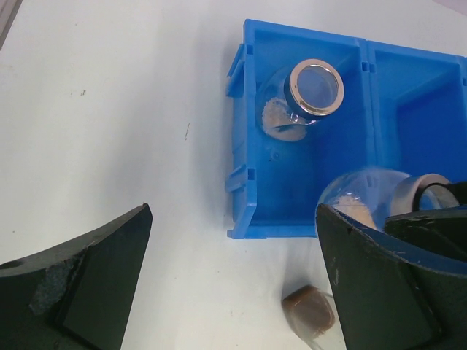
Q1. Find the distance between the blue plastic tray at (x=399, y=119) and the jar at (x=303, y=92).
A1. 243 mm

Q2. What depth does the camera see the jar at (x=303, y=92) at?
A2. 317 mm

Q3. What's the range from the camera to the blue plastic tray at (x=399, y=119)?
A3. 465 mm

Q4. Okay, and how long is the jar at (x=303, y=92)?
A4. 114 mm

